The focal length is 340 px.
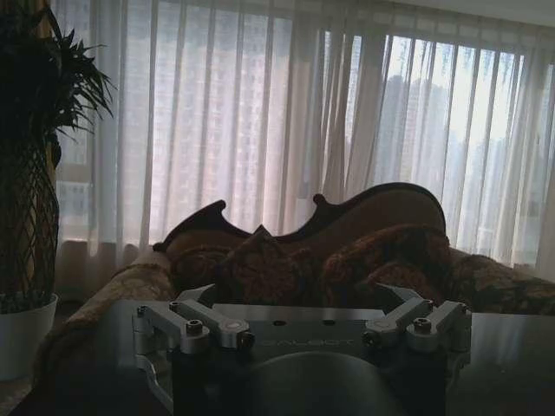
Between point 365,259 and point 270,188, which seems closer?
point 365,259

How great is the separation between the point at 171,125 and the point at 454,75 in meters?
2.20

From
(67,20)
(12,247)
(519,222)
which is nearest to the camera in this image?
(12,247)

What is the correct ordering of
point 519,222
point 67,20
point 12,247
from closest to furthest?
point 12,247 < point 67,20 < point 519,222

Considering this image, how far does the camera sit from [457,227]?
2.79 meters

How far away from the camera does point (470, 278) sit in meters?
1.63

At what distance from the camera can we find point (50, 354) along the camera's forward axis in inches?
38.17

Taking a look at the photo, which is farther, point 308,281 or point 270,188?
point 270,188

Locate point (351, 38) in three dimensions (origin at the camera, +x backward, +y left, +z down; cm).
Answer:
(-251.1, -53.7, -127.7)

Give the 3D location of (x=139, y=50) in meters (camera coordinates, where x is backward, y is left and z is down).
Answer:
(-2.322, 0.952, -1.099)

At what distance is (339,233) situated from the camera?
195.3 cm

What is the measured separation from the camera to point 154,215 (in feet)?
8.06

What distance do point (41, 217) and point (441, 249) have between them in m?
2.02

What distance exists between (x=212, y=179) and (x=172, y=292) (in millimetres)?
1161

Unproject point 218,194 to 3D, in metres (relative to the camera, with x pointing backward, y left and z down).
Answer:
(-2.475, 0.431, -0.123)

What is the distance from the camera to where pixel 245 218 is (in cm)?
255.3

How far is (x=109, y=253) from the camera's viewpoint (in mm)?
2452

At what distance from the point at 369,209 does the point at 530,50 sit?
2102mm

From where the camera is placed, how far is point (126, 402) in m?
0.38

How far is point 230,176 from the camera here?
249.9 cm

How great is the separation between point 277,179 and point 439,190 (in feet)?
4.32

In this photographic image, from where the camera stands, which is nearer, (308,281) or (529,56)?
(308,281)

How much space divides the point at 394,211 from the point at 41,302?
1939mm
